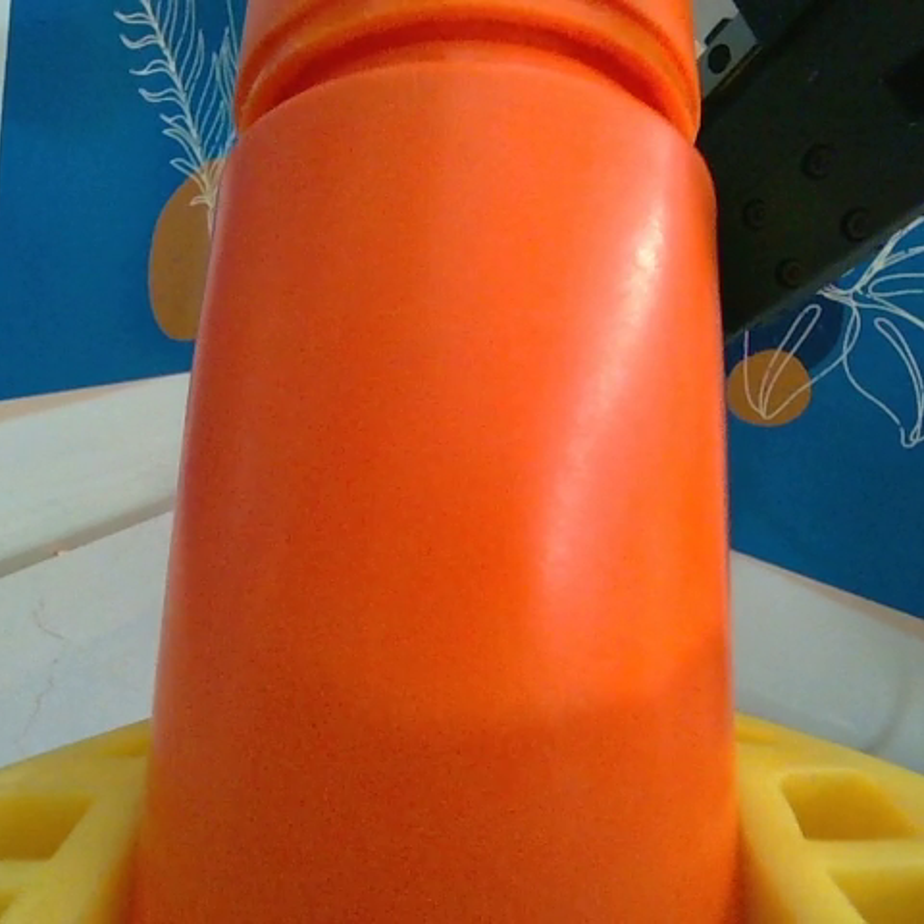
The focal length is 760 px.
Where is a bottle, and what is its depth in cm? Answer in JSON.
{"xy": [445, 484], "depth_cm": 5.4}
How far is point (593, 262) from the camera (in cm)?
5.9
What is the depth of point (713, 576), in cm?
6.4
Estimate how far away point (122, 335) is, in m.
0.600
